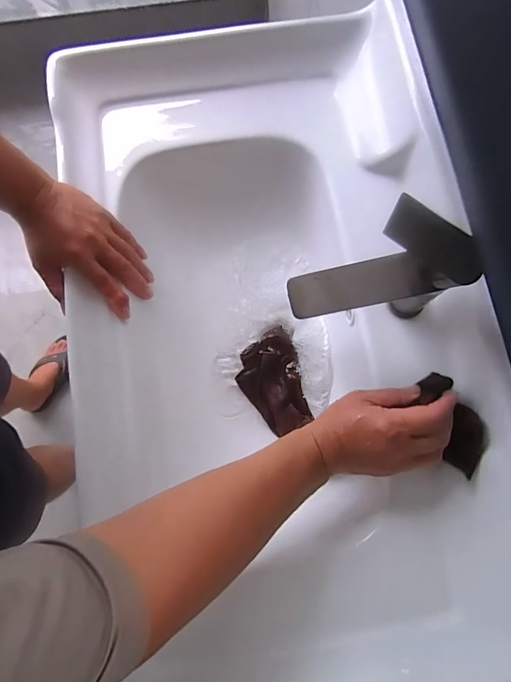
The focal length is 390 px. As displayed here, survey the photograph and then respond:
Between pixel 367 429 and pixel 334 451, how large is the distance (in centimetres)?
4.2

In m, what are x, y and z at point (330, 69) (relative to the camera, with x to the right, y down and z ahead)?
(0.104, -0.375, 0.541)

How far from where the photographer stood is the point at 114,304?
1.569 ft

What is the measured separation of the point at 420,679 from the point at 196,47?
78.5 centimetres

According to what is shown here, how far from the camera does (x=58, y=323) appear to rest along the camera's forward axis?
1395 mm

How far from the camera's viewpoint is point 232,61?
549mm

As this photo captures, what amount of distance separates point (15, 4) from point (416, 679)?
6.815ft

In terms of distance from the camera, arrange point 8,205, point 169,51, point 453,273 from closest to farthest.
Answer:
1. point 453,273
2. point 8,205
3. point 169,51

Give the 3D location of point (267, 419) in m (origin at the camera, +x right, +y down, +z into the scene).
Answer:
(0.018, 0.114, 0.575)

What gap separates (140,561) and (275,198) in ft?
1.655

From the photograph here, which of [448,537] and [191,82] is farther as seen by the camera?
[191,82]

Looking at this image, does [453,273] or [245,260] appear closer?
[453,273]

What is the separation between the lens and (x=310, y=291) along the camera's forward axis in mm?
389

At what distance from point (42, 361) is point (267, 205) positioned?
0.972m

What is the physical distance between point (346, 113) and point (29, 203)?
0.421 metres

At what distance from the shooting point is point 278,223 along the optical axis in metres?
0.609

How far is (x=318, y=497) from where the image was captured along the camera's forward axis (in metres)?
0.499

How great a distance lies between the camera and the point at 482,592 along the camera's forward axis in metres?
0.425

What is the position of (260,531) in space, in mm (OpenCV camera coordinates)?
(4, 167, 346)

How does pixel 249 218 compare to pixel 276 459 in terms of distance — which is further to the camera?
pixel 249 218

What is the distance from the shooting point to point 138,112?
22.43 inches

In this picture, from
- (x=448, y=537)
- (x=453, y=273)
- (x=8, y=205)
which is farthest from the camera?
(x=448, y=537)

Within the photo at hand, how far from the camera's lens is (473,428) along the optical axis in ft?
1.380
